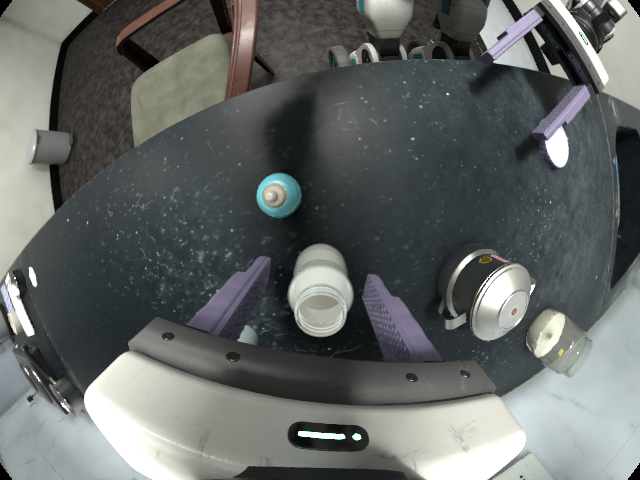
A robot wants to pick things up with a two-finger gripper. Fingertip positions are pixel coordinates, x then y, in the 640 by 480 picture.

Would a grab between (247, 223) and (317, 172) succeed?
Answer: Yes

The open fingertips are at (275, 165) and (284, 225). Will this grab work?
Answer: Yes

